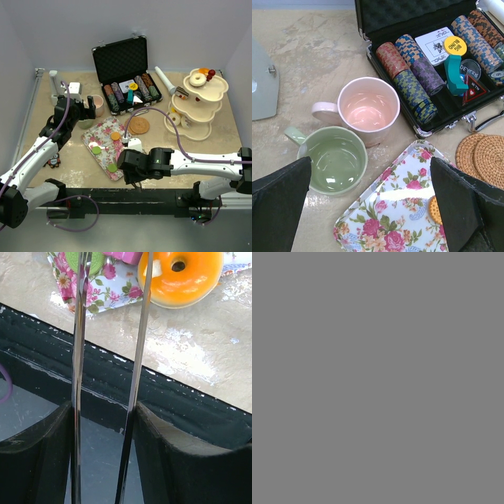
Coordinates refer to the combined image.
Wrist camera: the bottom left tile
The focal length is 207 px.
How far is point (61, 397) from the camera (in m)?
0.31
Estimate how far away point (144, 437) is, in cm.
10.5
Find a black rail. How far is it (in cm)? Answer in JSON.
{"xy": [143, 388], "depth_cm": 27.6}
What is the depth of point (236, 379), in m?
0.25
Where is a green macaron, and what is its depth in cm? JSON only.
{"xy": [96, 259], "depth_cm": 21.2}
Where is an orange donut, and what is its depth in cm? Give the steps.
Position in the image: (185, 275)
Edges: (151, 280), (218, 280)
Size in the image = 218 - 151 = 67 px
Actual size ≈ 5.4 cm
Depth = focal length * actual size / size in the image = 207 * 5.4 / 67 = 16.7 cm
